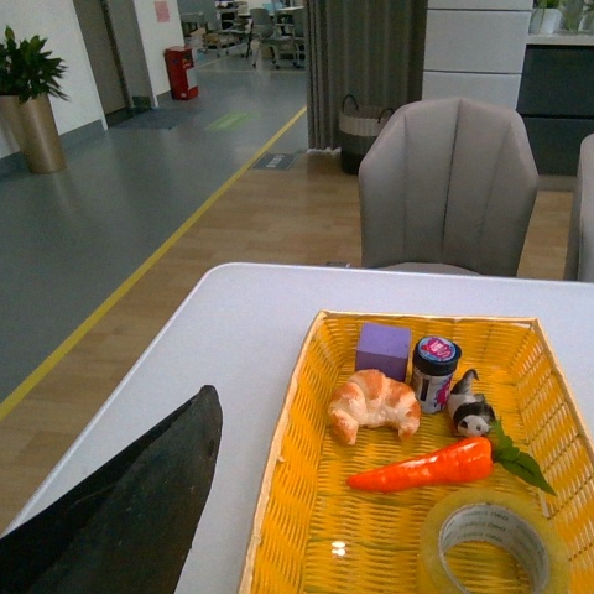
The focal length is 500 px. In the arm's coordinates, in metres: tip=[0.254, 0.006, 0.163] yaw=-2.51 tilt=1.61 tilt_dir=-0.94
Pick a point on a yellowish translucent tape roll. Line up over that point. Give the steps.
Yellowish translucent tape roll: at (494, 546)
Spot straight below the gripper: below the image
Error right in the image ≈ 0.108 m
Error up in the image ≈ 0.199 m
Image right, in the arm's axes = (cos(yaw), sin(yaw)) = (cos(-2.51), sin(-2.51)) = (-0.807, -0.590)
Image up, in the arm's axes = (-sin(yaw), cos(yaw)) = (0.590, -0.807)
Move = error right · image right + error up · image up = 0.108 · (-0.807, -0.590) + 0.199 · (0.590, -0.807) = (0.030, -0.224) m
Target = tip + move = (0.254, 0.006) + (0.030, -0.224) = (0.284, -0.218) m
Length of the move = √(0.030² + (-0.224)²) = 0.226 m
Lined up before the move (within 0.02 m)? 0.226 ≥ 0.02, so no
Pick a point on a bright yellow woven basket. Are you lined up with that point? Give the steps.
Bright yellow woven basket: at (284, 495)
Spot straight below the gripper: below the image
Error right in the image ≈ -0.072 m
Error up in the image ≈ 0.208 m
Image right, in the arm's axes = (cos(yaw), sin(yaw)) = (cos(-2.51), sin(-2.51)) = (-0.807, -0.590)
Image up, in the arm's axes = (-sin(yaw), cos(yaw)) = (0.590, -0.807)
Move = error right · image right + error up · image up = -0.072 · (-0.807, -0.590) + 0.208 · (0.590, -0.807) = (0.181, -0.125) m
Target = tip + move = (0.254, 0.006) + (0.181, -0.125) = (0.435, -0.119) m
Length of the move = √(0.181² + (-0.125)²) = 0.220 m
Lined up (within 0.02 m)? 0.220 ≥ 0.02, so no
